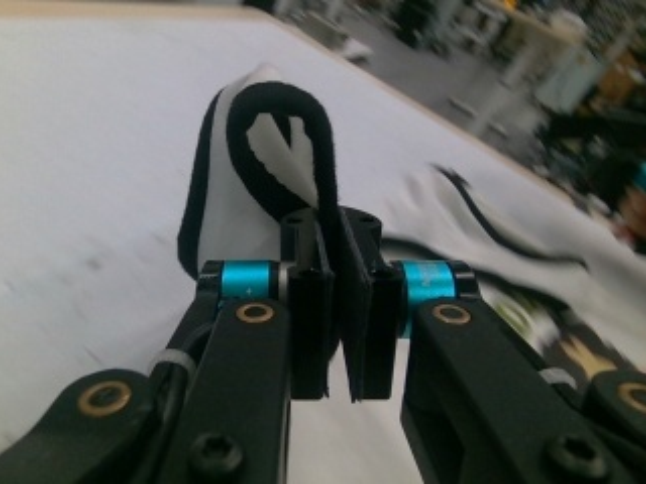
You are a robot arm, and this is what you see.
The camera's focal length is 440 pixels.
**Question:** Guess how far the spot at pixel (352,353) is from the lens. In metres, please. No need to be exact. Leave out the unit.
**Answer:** 0.09

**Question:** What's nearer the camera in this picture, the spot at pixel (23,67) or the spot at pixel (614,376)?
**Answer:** spot at pixel (614,376)

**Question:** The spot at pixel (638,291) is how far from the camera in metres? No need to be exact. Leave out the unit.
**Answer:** 0.38

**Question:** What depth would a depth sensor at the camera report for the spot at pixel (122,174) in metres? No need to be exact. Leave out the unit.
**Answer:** 0.21

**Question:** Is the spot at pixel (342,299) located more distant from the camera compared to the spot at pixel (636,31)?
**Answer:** no

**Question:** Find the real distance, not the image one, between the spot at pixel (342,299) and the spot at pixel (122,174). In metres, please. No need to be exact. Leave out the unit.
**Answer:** 0.16

